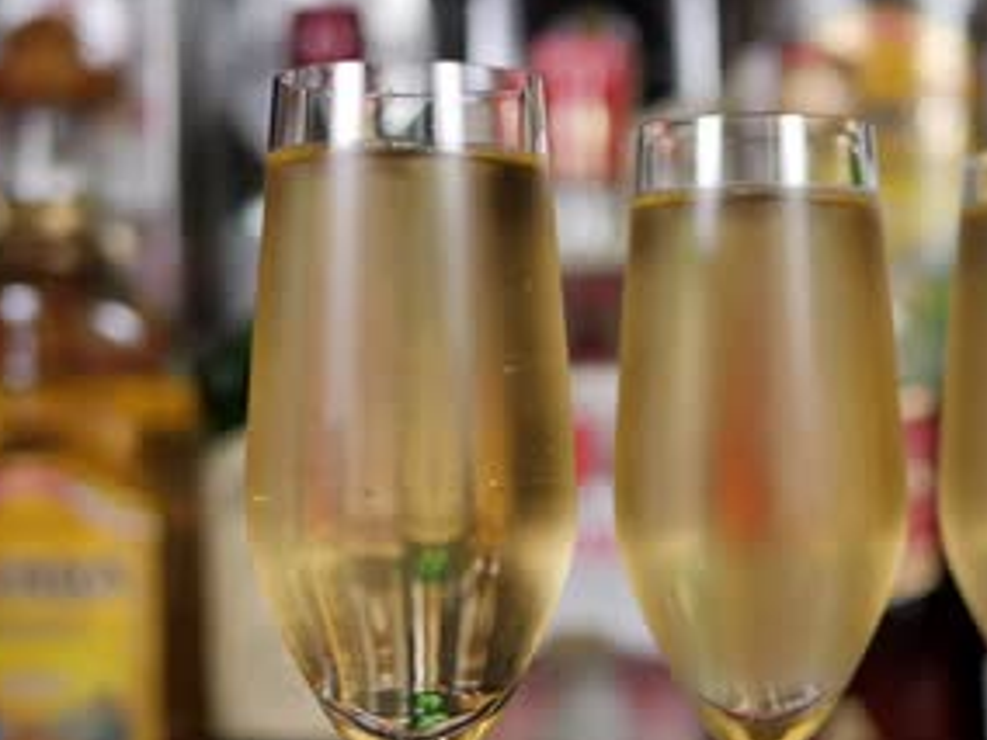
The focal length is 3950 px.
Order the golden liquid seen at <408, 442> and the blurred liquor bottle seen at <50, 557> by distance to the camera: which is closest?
It looks like the golden liquid is nearer.

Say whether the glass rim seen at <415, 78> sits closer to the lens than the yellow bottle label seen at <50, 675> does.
yes

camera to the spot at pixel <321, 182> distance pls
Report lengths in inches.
Somewhere near 30 inches.

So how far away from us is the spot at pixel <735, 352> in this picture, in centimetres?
It's about 79 centimetres away.

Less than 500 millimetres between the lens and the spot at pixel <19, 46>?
no

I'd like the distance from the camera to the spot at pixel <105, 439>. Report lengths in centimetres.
110 centimetres or so.

